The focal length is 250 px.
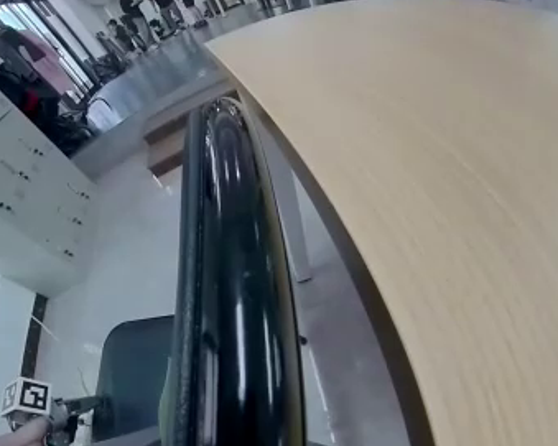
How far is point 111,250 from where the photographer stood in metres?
1.305

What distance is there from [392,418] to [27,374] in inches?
71.99

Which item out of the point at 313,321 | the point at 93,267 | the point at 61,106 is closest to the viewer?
the point at 313,321

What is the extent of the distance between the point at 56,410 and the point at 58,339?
1166 mm

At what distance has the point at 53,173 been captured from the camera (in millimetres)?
1271

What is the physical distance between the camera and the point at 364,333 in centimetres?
79.4

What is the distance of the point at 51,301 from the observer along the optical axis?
115.5 centimetres

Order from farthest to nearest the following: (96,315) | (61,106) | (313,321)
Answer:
(61,106) > (96,315) > (313,321)

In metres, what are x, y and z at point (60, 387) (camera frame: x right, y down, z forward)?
(-1.102, 0.788, 0.752)

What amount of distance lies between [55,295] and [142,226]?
0.793 m

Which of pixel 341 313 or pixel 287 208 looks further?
pixel 341 313

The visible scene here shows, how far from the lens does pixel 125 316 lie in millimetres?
970

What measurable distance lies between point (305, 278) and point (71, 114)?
2692 mm

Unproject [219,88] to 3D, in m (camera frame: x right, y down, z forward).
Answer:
(-0.391, -1.035, 1.861)

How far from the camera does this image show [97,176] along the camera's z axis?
6.739 ft

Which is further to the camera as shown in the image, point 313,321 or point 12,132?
point 12,132

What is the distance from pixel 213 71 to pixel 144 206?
124.3cm

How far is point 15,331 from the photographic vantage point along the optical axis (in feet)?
2.760

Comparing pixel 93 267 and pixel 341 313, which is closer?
pixel 341 313

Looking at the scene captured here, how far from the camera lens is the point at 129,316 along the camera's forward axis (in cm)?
96.4

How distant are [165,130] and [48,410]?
1930 millimetres

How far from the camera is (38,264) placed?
0.991 metres

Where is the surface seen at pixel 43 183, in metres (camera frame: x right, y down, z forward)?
(-1.382, -0.357, 1.145)
